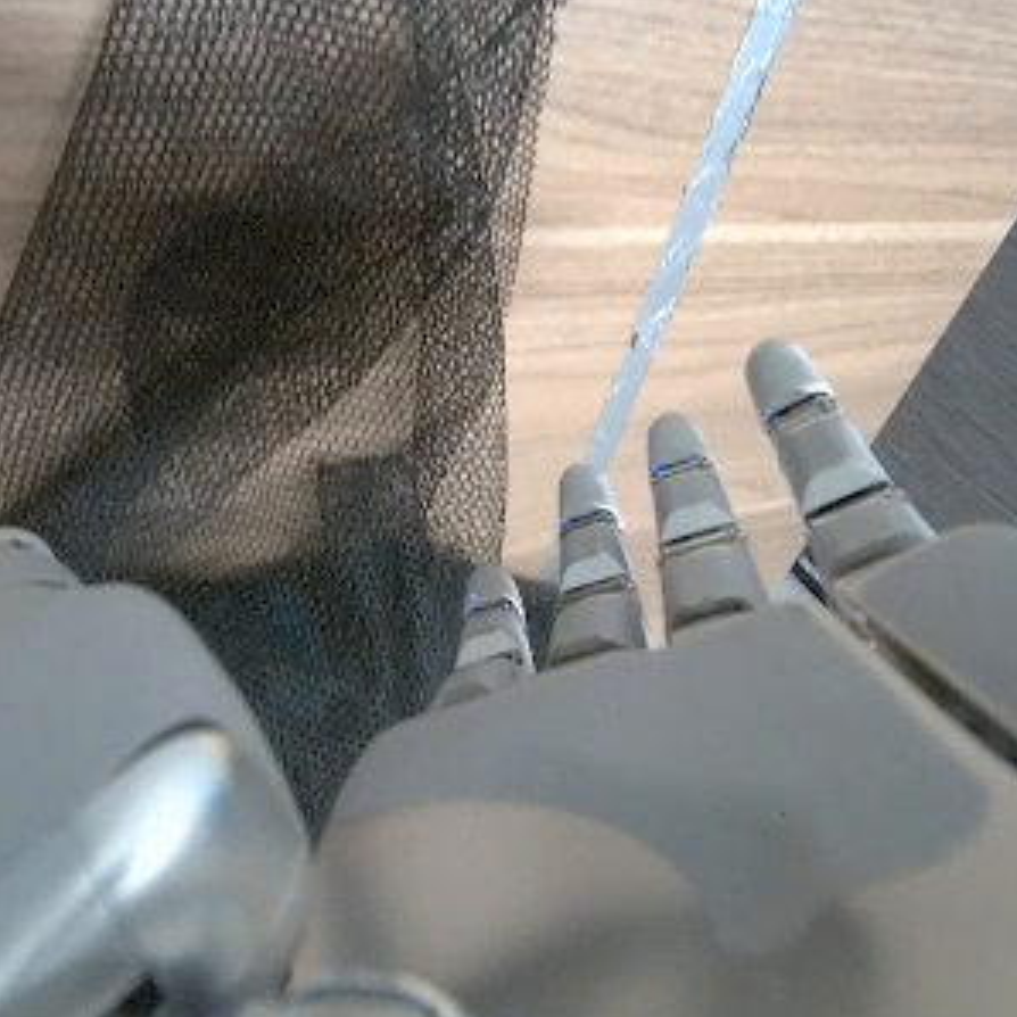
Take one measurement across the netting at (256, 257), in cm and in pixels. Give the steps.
Physical size ≈ 16.5 cm
Opposite edges: (56, 185), (502, 347)
Size in the image = sqrt((502 - 56)^2 + (347 - 185)^2) = 475 px
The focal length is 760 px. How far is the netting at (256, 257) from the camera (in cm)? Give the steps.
Distance from the camera = focal length * physical size / size in the image = 760 * 16.5 / 475 = 26.4 cm
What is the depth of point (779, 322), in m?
0.375
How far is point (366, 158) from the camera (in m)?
0.241
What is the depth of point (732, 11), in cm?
26.2
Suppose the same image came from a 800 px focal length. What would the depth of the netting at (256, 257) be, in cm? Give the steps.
Distance from the camera = focal length * physical size / size in the image = 800 * 16.5 / 475 = 27.8 cm
